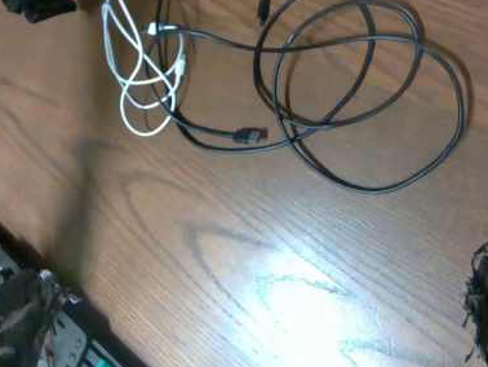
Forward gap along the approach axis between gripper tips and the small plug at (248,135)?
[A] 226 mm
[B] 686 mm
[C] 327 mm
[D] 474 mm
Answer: C
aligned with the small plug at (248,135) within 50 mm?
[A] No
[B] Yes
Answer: A
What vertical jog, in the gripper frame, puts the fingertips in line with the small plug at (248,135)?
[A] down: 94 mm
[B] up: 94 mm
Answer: A
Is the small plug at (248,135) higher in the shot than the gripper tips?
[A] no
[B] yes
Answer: B
